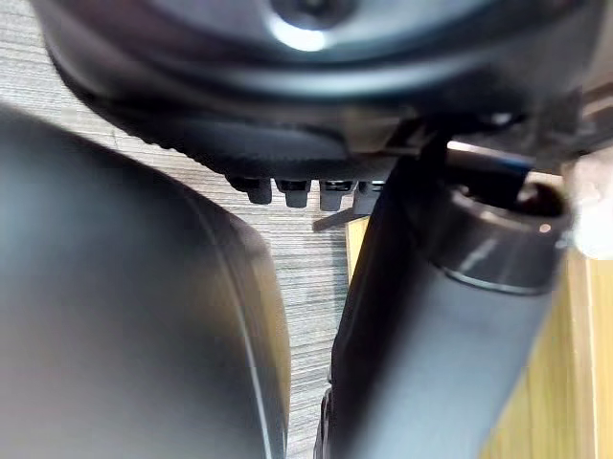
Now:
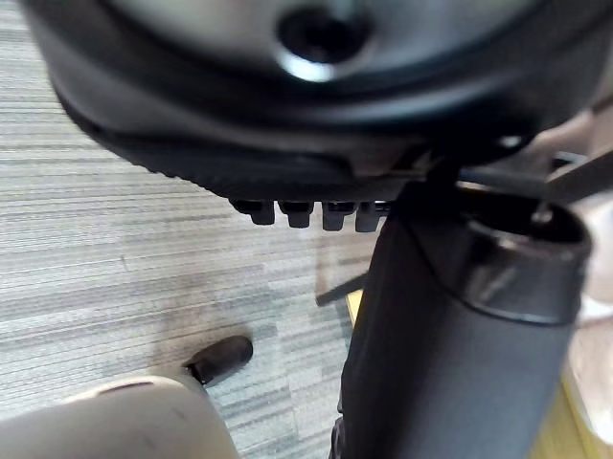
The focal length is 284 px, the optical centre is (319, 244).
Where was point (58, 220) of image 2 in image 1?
[42, 75]
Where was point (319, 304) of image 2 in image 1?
[315, 230]
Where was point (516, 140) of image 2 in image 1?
on the gripper
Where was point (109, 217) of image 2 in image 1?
hidden
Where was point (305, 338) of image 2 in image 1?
[295, 258]
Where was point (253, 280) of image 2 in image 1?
hidden
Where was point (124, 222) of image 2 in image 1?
hidden
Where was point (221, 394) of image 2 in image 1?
hidden
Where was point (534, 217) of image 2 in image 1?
on the gripper
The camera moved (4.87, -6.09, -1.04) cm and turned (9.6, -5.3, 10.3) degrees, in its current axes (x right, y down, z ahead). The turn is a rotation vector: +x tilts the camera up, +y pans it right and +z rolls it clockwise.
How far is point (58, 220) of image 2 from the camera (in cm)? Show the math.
Same point in image 1: (42, 75)
Lens distortion: too large to triangulate
Depth ~ 48.8 cm
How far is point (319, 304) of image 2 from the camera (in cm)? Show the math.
Same point in image 1: (315, 230)
Lens distortion: small
With the camera's turn undone = (315, 230) rotated by (-9.6, 5.3, -10.3) degrees = (343, 276)
Parallax in y = 276 - 304 = -28 px
Pixels from centre = 276 - 244 = 32 px
Depth = (focal length * move down - pixels from centre * move ahead) / parallax = (284 * (-6.09) - 32 * (-1.04)) / (-28) = (-1729.56 - (-33.28)) / (-28) = -1696.28 / (-28) = 60.6 cm
